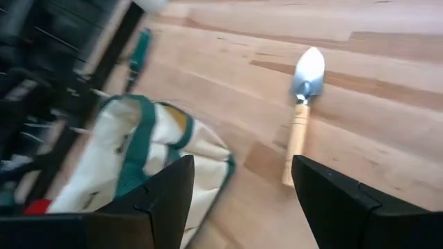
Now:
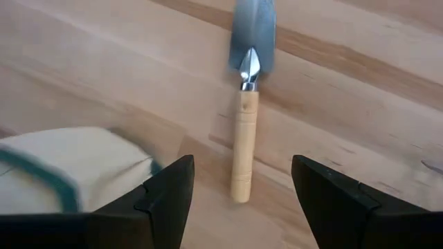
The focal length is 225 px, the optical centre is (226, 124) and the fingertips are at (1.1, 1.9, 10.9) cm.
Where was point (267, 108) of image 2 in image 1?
[316, 120]
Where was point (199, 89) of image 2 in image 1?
[270, 109]
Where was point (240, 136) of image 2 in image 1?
[292, 134]
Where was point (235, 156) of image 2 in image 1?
[287, 152]
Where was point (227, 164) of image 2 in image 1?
[283, 162]
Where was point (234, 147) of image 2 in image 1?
[287, 146]
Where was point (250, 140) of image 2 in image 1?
[299, 137]
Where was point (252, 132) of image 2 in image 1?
[302, 132]
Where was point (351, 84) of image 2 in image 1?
[379, 102]
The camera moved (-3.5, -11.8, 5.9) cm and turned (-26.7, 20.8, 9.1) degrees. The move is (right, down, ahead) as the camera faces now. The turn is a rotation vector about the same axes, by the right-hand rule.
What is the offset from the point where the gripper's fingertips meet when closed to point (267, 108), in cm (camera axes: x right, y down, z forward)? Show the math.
Same point in image 1: (316, 120)
Lens distortion: small
With the camera's turn undone = (316, 120) rotated by (26.7, -20.8, -9.1) degrees = (224, 1)
Disparity in y = 1 - 108 = -107 px
Pixels from centre = 1 - 124 = -123 px
Depth = (focal length × move down - pixels from centre × move ahead) / disparity = (225 × (-11.8) - (-123) × 5.9) / (-107) = (-2655 - (-725.7)) / (-107) = -1929.3 / (-107) = 18.0 cm
Right of the camera = (x - centre x) × depth / focal length = (267 - 226) × 18.0 / 225 = 3.3 cm
Down from the camera = (y - centre y) × depth / focal length = (108 - 124) × 18.0 / 225 = -1.3 cm
From the fingertips = (right, down, depth) - fingertips = (3.3, -1.3, 18.0) - (1.1, 1.9, 10.9) = (2.2, -3.2, 7.1) cm
Would closing now pinch that exact spot? no
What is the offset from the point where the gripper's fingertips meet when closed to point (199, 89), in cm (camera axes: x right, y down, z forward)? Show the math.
Same point in image 1: (270, 109)
Lens distortion: small
With the camera's turn undone = (270, 109) rotated by (26.7, -20.8, -9.1) degrees = (174, -10)
Disparity in y = -10 - 89 = -99 px
Pixels from centre = -10 - 124 = -134 px
Depth = (focal length × move down - pixels from centre × move ahead) / disparity = (225 × (-11.8) - (-134) × 5.9) / (-99) = (-2655 - (-790.6)) / (-99) = -1864.4 / (-99) = 18.8 cm
Right of the camera = (x - centre x) × depth / focal length = (199 - 226) × 18.8 / 225 = -2.3 cm
Down from the camera = (y - centre y) × depth / focal length = (89 - 124) × 18.8 / 225 = -2.9 cm
From the fingertips = (right, down, depth) - fingertips = (-2.3, -2.9, 18.8) - (1.1, 1.9, 10.9) = (-3.4, -4.8, 7.9) cm
Would closing now pinch that exact spot? no
